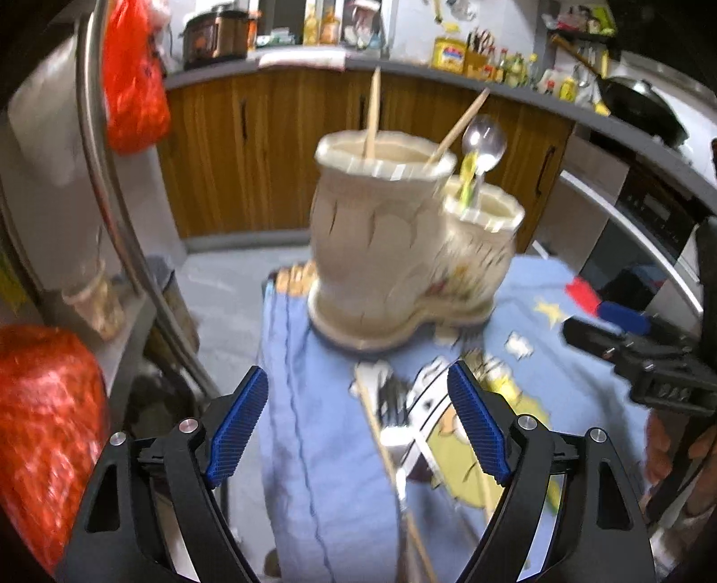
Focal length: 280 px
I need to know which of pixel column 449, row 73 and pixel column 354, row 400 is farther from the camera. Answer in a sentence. My answer is pixel column 449, row 73.
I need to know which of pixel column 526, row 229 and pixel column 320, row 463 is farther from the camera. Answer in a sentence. My answer is pixel column 526, row 229.
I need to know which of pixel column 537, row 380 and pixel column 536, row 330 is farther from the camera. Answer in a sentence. My answer is pixel column 536, row 330.
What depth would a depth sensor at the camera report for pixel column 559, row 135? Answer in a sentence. It's about 47.0 cm away.
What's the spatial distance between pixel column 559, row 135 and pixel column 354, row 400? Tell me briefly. roughly 75.4 cm
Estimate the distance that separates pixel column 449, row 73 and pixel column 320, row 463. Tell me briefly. Somewhere around 107.0 cm.
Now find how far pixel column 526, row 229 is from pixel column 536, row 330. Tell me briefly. About 56.3 cm.
